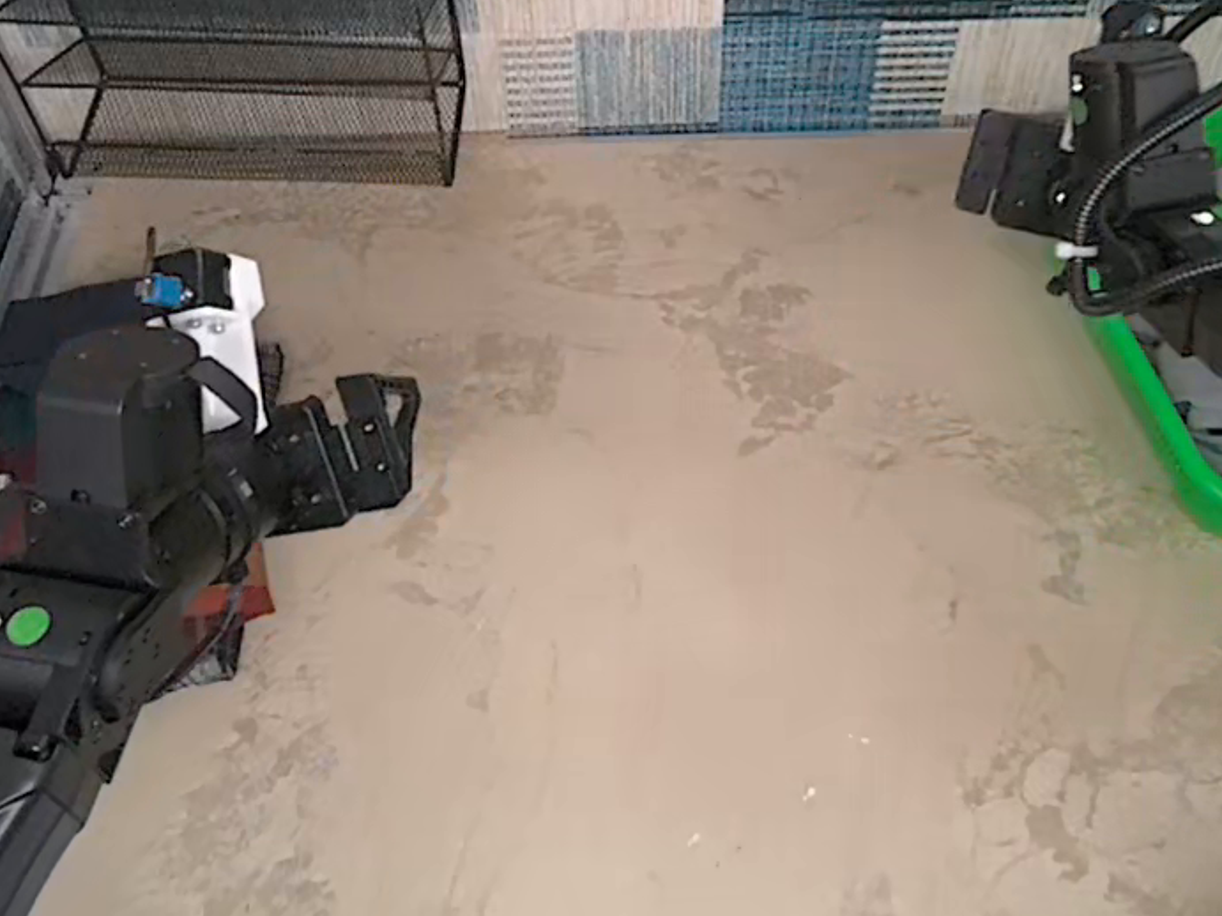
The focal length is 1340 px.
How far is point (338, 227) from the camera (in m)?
1.179
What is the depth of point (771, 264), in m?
1.148
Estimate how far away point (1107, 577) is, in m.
0.966
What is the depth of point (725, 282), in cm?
113.8
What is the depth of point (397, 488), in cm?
65.9
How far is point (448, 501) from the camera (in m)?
1.003
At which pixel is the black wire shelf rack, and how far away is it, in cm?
(297, 20), 116.8 cm
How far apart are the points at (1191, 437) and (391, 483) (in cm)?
56.5
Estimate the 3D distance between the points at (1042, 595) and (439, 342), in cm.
50.1
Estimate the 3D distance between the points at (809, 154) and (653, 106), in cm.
15.5
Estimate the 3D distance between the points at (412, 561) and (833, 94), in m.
0.582
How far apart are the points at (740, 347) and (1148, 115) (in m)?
0.465
